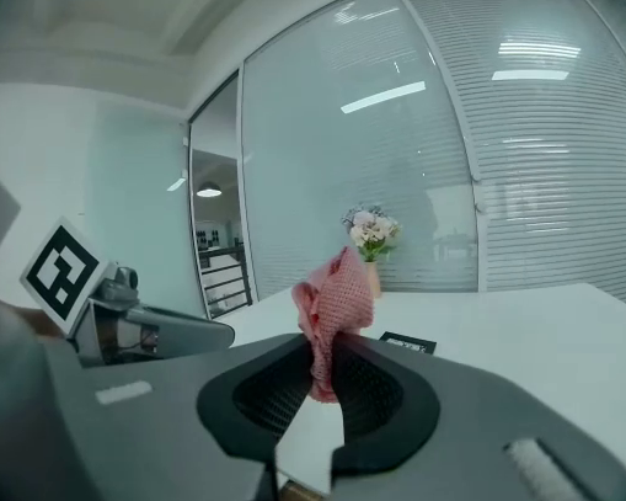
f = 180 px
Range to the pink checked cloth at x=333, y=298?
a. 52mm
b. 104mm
b.
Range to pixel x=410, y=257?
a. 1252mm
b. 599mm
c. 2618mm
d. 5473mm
b.
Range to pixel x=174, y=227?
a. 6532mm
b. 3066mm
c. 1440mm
c.
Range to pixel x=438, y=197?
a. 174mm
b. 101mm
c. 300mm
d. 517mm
d.
